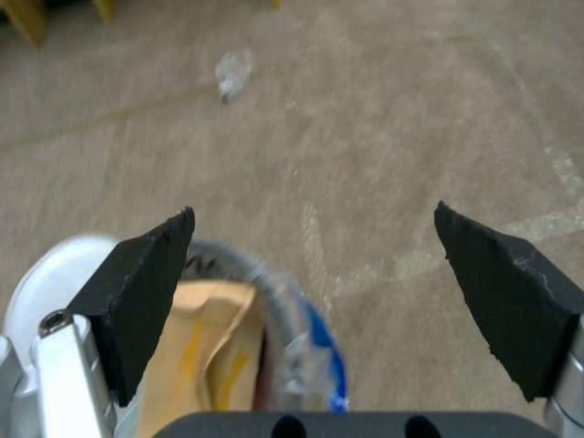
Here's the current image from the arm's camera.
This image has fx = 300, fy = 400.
(1) Would pixel (x=326, y=103) be more than 40 cm from the camera in this shot? Answer yes or no.
Solution: Yes.
(2) Would pixel (x=373, y=102) be more than 180 cm from the camera in this shot? Answer yes or no.
Solution: No.
(3) Would pixel (x=195, y=63) be more than 45 cm from the camera in this shot? Answer yes or no.
Solution: Yes.
(4) Would pixel (x=537, y=165) be more than 100 cm from the camera in this shot? Answer yes or no.
Solution: No.
